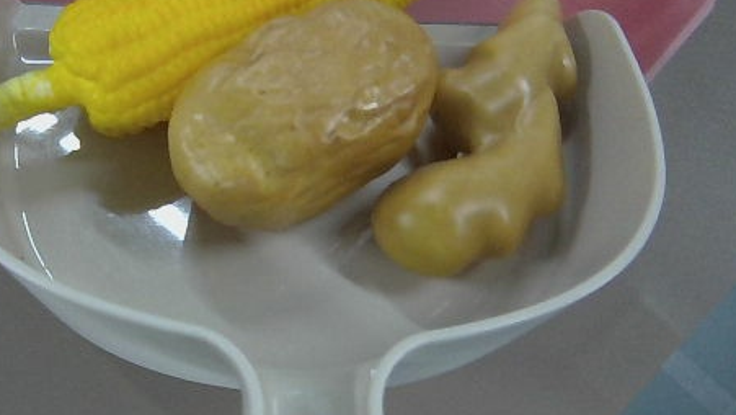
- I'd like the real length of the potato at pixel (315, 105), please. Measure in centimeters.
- 8.6 cm
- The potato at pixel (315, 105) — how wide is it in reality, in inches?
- 2.2 in
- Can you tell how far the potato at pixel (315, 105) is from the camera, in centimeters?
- 21.5 cm
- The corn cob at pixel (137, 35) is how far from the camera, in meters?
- 0.228 m
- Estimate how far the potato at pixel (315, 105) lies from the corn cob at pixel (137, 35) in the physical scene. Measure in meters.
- 0.059 m
